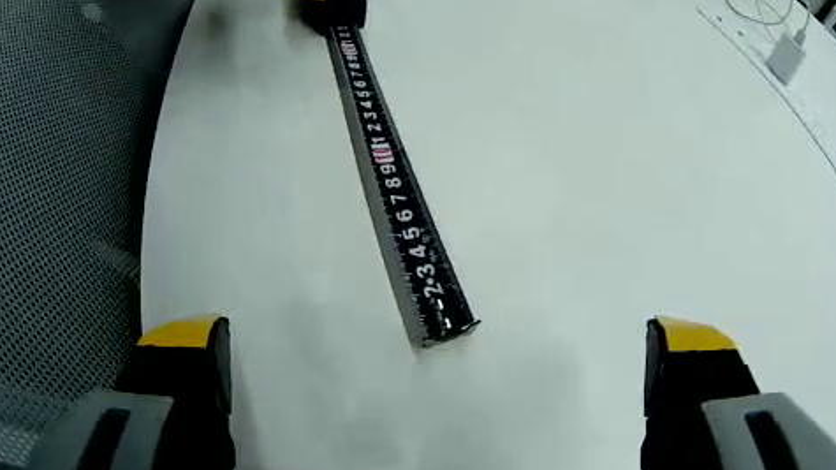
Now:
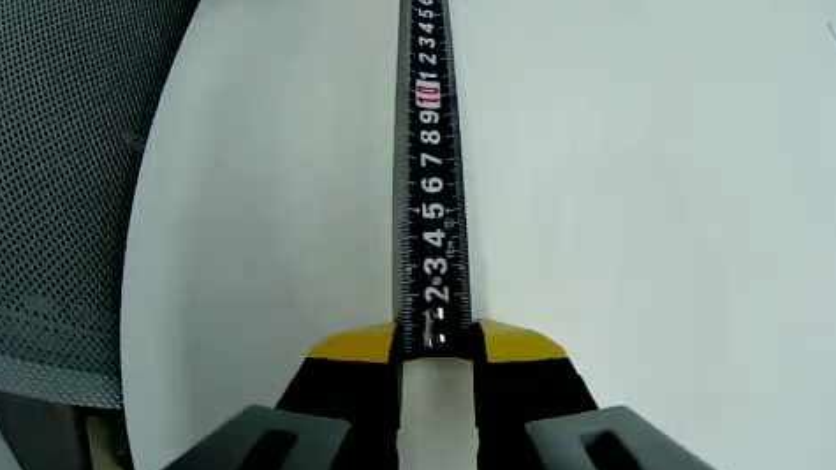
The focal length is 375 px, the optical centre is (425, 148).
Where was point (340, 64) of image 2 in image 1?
[299, 145]
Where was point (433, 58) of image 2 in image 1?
[378, 126]
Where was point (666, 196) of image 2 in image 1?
[582, 184]
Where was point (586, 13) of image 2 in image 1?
[485, 65]
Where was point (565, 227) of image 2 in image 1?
[509, 226]
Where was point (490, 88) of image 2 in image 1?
[423, 140]
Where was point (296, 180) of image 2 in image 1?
[287, 242]
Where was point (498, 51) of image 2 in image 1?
[423, 111]
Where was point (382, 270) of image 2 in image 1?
[377, 293]
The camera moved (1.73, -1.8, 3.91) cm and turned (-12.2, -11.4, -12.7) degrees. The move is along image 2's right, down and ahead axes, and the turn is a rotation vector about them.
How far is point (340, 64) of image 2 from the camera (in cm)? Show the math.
Match in image 1: (299, 145)
Lens distortion: small
Corrected for the turn = (299, 145) rotated by (12.2, 11.4, 12.7) degrees = (387, 47)
Parallax in x = 387 - 340 = 47 px
Pixels from centre = 387 - 425 = -38 px
Depth = (focal length * move right - pixels from centre * move ahead) / parallax = (375 * 1.73 - (-38) * 3.91) / 47 = (648.75 - (-148.58)) / 47 = 797.33 / 47 = 17.0 cm
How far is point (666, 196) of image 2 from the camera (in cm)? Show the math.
Match in image 1: (582, 184)
Lens distortion: too large to triangulate
Estimated depth: about 14.3 cm
